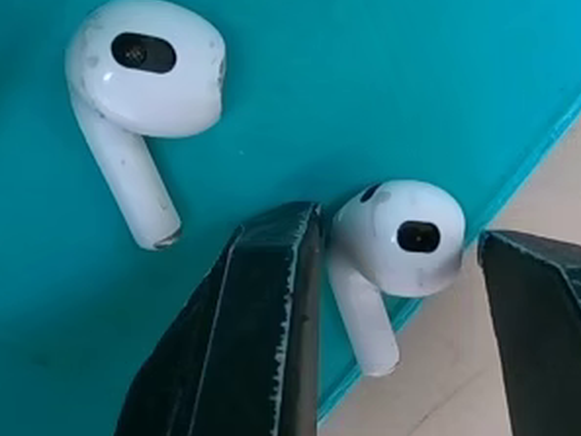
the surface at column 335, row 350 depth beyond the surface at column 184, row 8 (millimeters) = 28
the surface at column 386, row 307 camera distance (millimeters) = 105
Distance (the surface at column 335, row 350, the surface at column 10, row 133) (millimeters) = 56
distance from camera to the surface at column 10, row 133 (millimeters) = 94
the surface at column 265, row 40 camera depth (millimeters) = 93
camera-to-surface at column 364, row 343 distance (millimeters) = 104
